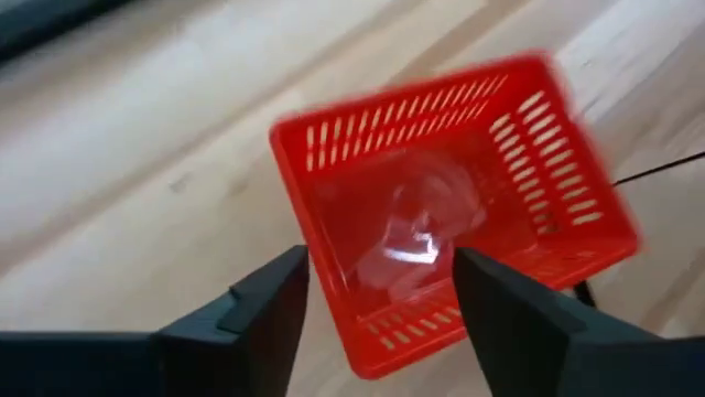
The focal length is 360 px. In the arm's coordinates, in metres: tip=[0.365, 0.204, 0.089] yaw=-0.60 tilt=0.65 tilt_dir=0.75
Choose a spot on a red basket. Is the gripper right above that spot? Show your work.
Red basket: at (486, 114)
Where the gripper would land: (344, 283)
Gap right in the picture ≈ 0.087 m
Gap up in the picture ≈ 0.105 m
Picture right, in the arm's axes = (cos(yaw), sin(yaw)) = (cos(-0.60), sin(-0.60)) = (0.825, -0.565)
Picture up, in the arm's axes = (-sin(yaw), cos(yaw)) = (0.565, 0.825)
Move = gap right × picture right + gap up × picture up = 0.087 × (0.825, -0.565) + 0.105 × (0.565, 0.825) = (0.131, 0.037) m
New position = tip + move = (0.365, 0.204) + (0.131, 0.037) = (0.496, 0.241) m
Distance to move = √(0.131² + 0.037²) = 0.136 m
Lined up (within 0.02 m)? 0.136 ≥ 0.02, so no
